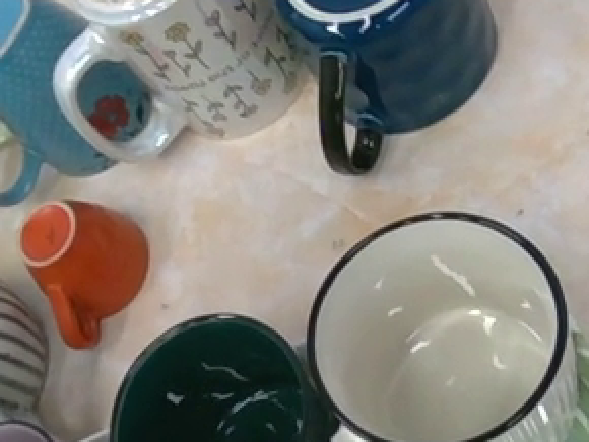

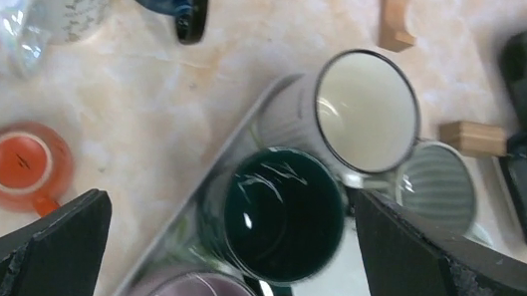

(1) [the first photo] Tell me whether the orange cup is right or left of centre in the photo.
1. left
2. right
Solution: 1
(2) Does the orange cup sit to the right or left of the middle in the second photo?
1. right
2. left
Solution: 2
